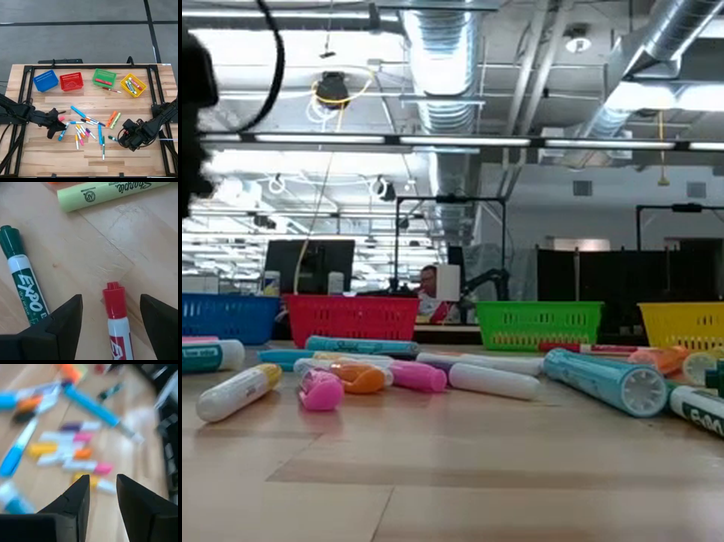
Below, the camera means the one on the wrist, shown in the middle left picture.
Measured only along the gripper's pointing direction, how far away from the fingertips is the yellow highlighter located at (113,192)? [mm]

45 mm or so.

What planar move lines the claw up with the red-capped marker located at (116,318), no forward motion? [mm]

Correction is 5 mm right and 20 mm down.

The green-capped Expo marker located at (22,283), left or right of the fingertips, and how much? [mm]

Just about 70 mm left.

